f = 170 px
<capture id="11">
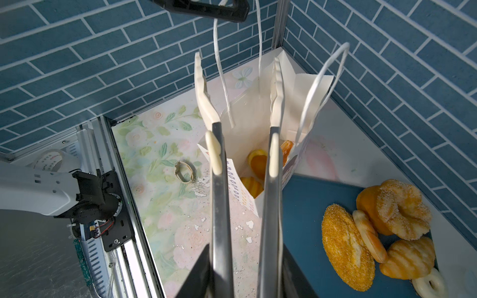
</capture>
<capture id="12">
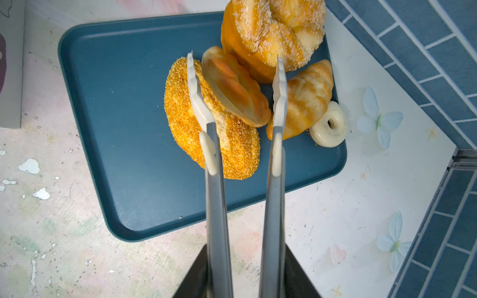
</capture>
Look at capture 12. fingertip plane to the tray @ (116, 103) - 172 millimetres
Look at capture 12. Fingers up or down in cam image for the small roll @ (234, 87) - Up
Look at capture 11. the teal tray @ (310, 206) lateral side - Right
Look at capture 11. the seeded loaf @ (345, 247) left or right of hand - Right
